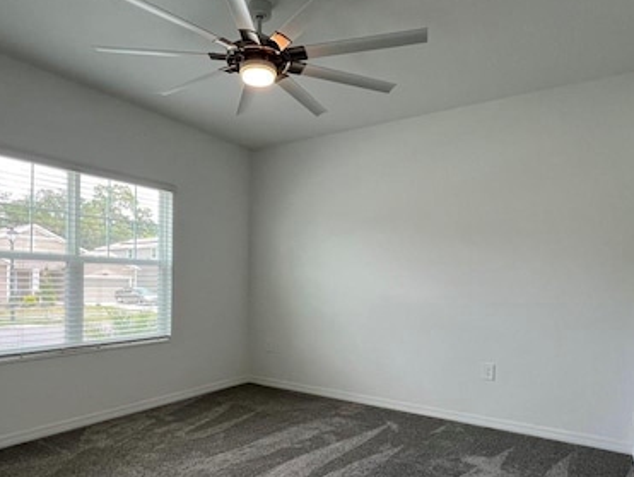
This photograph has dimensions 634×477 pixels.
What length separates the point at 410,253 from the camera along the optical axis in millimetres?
4190

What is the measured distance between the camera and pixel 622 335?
10.7ft

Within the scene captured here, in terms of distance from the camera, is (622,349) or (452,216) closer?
(622,349)

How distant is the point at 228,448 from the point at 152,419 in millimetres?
945

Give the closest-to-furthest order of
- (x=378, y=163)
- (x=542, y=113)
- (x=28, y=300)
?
1. (x=28, y=300)
2. (x=542, y=113)
3. (x=378, y=163)

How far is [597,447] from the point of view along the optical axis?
324 cm

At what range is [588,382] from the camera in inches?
132

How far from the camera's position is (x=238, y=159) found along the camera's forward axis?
16.7ft

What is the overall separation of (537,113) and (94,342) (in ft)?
13.1

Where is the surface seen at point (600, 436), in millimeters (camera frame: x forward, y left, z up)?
(3256, -2067, -1467)

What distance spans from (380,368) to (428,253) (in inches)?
46.1

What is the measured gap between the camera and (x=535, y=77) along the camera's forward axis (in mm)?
3516

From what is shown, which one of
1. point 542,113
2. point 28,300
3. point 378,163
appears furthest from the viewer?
point 378,163

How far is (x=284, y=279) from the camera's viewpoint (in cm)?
493

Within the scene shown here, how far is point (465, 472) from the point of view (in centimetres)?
274

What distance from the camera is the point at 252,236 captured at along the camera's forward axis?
5.21 metres

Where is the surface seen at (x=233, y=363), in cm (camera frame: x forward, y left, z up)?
(487, 95, -142)

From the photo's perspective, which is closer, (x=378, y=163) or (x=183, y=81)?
(x=183, y=81)

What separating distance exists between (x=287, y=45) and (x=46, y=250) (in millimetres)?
2322

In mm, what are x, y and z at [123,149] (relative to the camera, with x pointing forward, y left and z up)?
(3845, 1653, 732)

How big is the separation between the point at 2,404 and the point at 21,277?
2.92 ft

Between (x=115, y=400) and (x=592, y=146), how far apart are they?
426 centimetres
